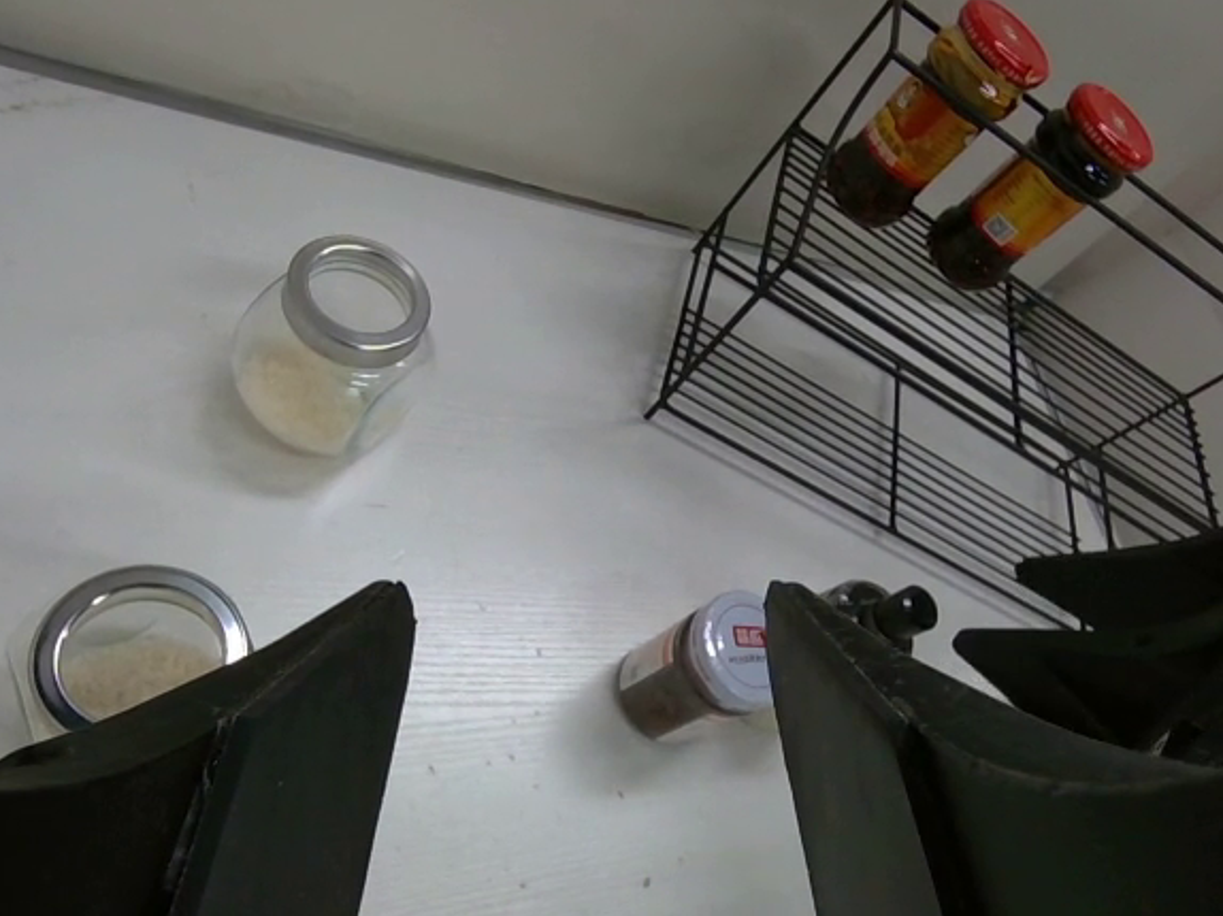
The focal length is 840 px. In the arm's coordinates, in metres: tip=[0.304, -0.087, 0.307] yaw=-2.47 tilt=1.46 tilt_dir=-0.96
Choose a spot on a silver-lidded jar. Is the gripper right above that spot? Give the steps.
Silver-lidded jar: pixel (137, 631)
Where the gripper would land: (313, 851)
Error right in the picture ≈ -0.095 m
Error up in the picture ≈ 0.087 m
Picture right, in the arm's axes = (cos(yaw), sin(yaw)) = (cos(-2.47), sin(-2.47)) = (-0.783, -0.622)
Picture up, in the arm's axes = (-sin(yaw), cos(yaw)) = (0.622, -0.783)
Move = error right × picture right + error up × picture up = -0.095 × (-0.783, -0.622) + 0.087 × (0.622, -0.783) = (0.128, -0.009) m
Goal = tip + move = (0.304, -0.087) + (0.128, -0.009) = (0.432, -0.096) m
Length of the move = √(0.128² + (-0.009)²) = 0.128 m
Lined up (within 0.02 m)? 0.128 ≥ 0.02, so no
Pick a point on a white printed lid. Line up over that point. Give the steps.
White printed lid: pixel (729, 659)
Where the gripper would land: (313, 851)
Error right in the picture ≈ 0.170 m
Error up in the picture ≈ 0.088 m
Picture right, in the arm's axes = (cos(yaw), sin(yaw)) = (cos(-2.47), sin(-2.47)) = (-0.783, -0.622)
Picture up, in the arm's axes = (-sin(yaw), cos(yaw)) = (0.622, -0.783)
Move = error right × picture right + error up × picture up = 0.170 × (-0.783, -0.622) + 0.088 × (0.622, -0.783) = (-0.078, -0.175) m
Goal = tip + move = (0.304, -0.087) + (-0.078, -0.175) = (0.226, -0.262) m
Length of the move = √((-0.078)² + (-0.175)²) = 0.192 m
Lined up before moving (within 0.02 m)? 0.192 ≥ 0.02, so no
